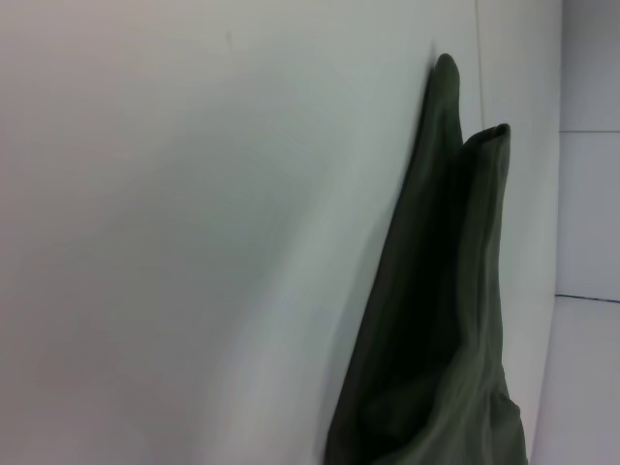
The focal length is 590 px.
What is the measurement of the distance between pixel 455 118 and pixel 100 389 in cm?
24.0

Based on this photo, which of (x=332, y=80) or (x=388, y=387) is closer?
(x=332, y=80)

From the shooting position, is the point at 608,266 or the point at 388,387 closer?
the point at 388,387

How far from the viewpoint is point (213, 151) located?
0.421ft

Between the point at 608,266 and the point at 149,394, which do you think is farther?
the point at 608,266

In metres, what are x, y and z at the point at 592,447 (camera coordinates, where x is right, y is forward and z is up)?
(0.483, 0.996, -0.353)

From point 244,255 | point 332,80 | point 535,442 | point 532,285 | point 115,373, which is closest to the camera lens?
point 115,373

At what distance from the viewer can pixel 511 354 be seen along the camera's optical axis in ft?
2.107

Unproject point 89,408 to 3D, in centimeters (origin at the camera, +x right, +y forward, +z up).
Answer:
(-3.7, 10.2, -3.0)

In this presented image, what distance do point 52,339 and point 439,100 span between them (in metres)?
0.218

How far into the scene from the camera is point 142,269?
111mm

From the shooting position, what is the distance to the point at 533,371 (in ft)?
2.903

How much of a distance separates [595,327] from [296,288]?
114.4 centimetres

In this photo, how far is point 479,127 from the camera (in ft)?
1.299

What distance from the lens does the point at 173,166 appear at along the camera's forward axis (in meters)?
0.117

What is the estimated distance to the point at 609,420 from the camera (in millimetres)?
1018

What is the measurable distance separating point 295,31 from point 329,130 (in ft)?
0.109

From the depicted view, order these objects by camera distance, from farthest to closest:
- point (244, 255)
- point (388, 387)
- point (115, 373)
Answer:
point (388, 387) > point (244, 255) > point (115, 373)

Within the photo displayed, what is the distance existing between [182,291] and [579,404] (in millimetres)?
1103

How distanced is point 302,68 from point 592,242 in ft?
3.566

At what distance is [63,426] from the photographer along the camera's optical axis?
98 mm

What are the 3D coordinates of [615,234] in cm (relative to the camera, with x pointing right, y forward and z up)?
(56.5, 107.9, 0.2)

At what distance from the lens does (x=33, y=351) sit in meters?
0.093
